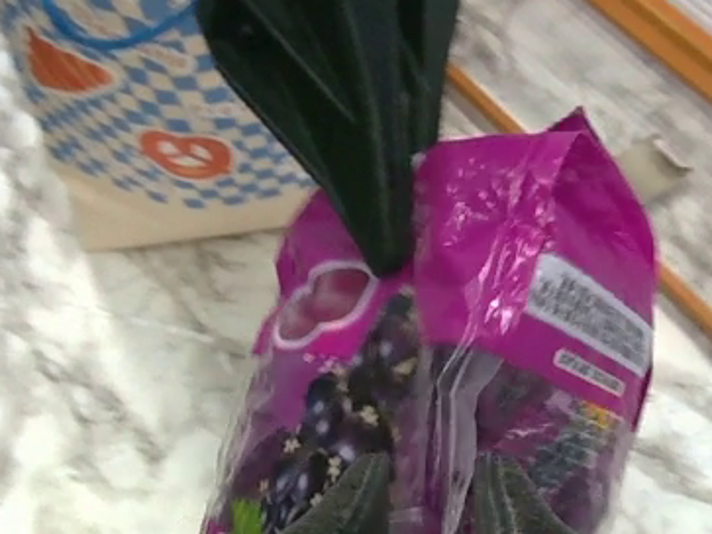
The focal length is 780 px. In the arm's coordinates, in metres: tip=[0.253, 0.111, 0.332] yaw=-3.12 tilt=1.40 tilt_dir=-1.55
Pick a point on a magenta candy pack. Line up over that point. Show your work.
Magenta candy pack: at (507, 344)
Spot straight below the gripper: (432, 500)
Error right in the image ≈ 0.014 m
Error up in the image ≈ 0.023 m
Image right, in the arm's axes = (cos(yaw), sin(yaw)) = (cos(-3.12), sin(-3.12)) = (-1.000, -0.022)
Image up, in the arm's axes = (-sin(yaw), cos(yaw)) = (0.022, -1.000)
Move = error right · image right + error up · image up = 0.014 · (-1.000, -0.022) + 0.023 · (0.022, -1.000) = (-0.013, -0.023) m
New position = tip + move = (0.253, 0.111) + (-0.013, -0.023) = (0.240, 0.088) m
Length of the move = √((-0.013)² + (-0.023)²) = 0.026 m
Lined up before the move (within 0.02 m)? 0.026 ≥ 0.02, so no
